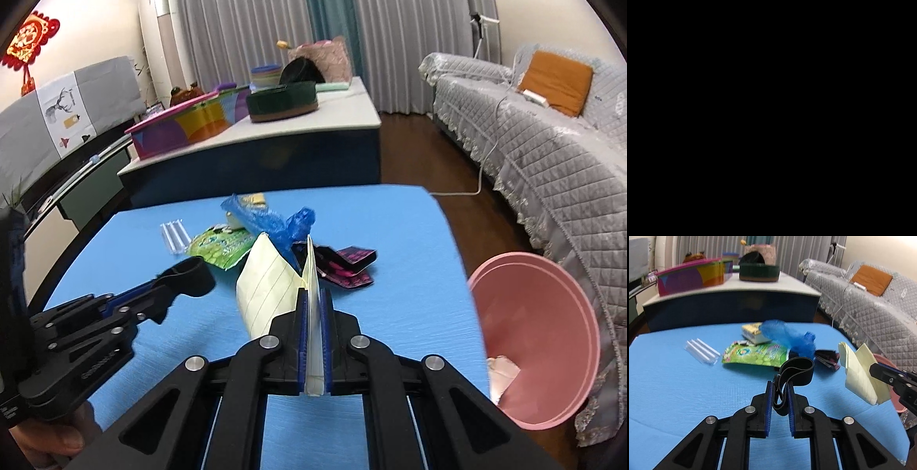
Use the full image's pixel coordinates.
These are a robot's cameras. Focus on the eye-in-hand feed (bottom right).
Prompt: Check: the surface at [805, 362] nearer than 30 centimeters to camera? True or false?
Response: true

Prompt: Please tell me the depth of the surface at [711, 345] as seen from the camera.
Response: 26.9 centimeters

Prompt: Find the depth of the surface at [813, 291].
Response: 35.7 centimeters

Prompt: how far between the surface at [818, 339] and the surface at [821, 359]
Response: 12.4 centimeters

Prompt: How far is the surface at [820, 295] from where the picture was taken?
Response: 34.0 centimeters

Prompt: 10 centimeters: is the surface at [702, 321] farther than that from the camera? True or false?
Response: true

